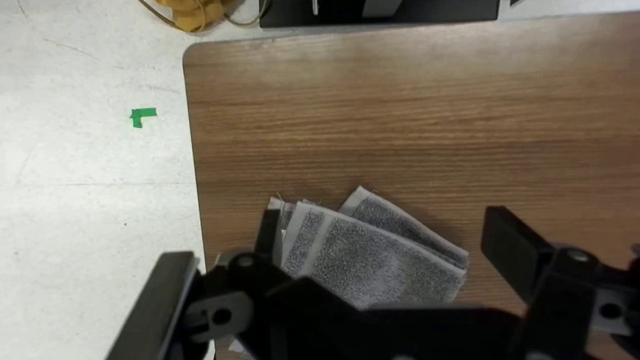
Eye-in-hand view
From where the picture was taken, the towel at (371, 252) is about 14.5 inches away.
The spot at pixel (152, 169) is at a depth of 42.4 inches.
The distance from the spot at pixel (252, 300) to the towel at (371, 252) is 10.9 inches.
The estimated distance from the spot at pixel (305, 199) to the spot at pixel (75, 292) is 44.6 inches.
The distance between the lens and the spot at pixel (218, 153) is 14.3 inches.
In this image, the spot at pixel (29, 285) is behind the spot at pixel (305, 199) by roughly 31.1 inches.
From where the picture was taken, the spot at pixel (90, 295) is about 45.6 inches away.
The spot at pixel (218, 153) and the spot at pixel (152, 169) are 31.8 inches apart.
